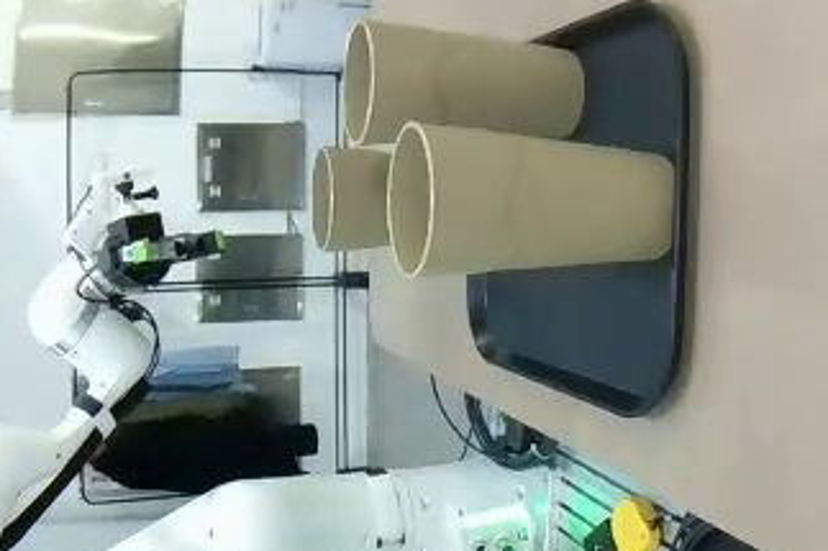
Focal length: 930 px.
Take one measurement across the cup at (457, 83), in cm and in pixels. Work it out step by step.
Real size ≈ 16.8 cm
Edges: (344, 83), (583, 83)
Size in pixels = 583 − 344 = 239 px
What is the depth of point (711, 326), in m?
0.52
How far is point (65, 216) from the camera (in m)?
3.93
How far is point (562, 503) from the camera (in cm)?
103.6
